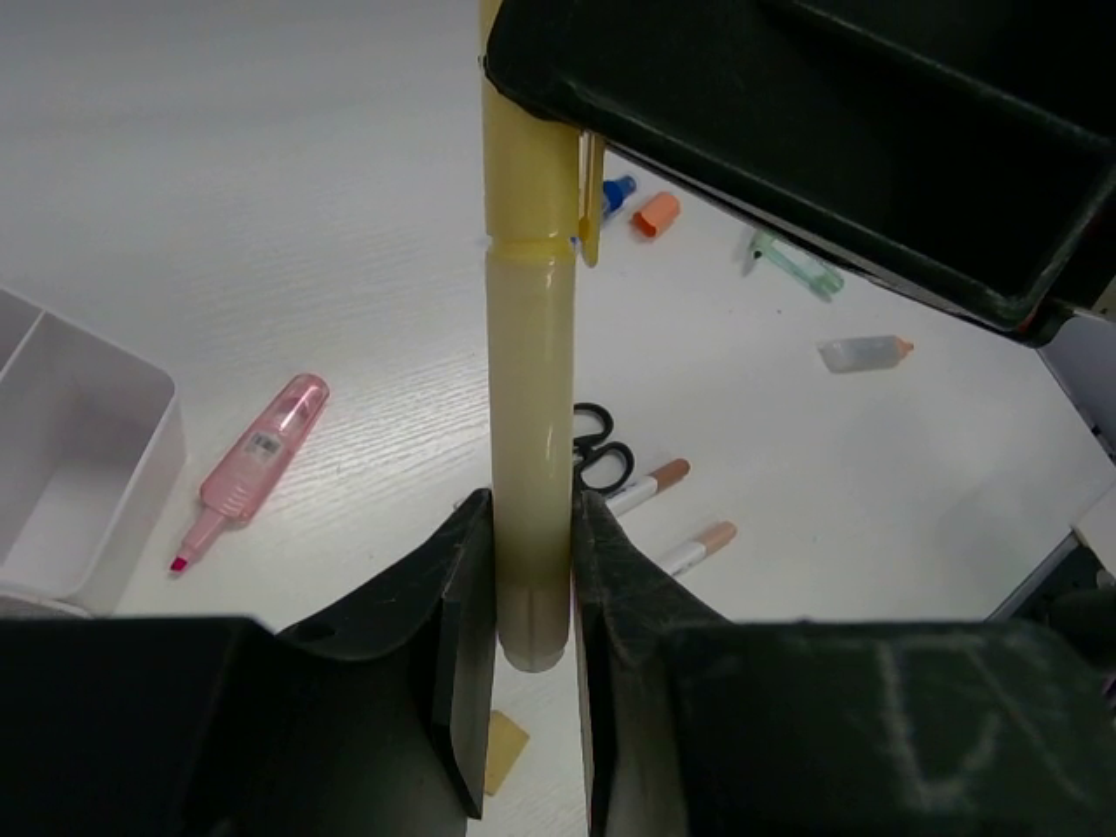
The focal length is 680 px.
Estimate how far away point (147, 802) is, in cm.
2.9
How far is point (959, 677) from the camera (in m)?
0.033
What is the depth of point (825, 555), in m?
0.467
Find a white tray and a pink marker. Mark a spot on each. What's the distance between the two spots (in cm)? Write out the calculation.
White tray: pixel (91, 419), depth ≈ 31.2 cm
Pink marker: pixel (238, 487), depth ≈ 32.0 cm
Offset in the image plane ≈ 7.2 cm
Depth offset = 32.0 - 31.2 = 0.8 cm
Distance = sqrt(offset in the image plane^2 + depth offset^2) = sqrt(7.2^2 + 0.8^2) = 7.2 cm
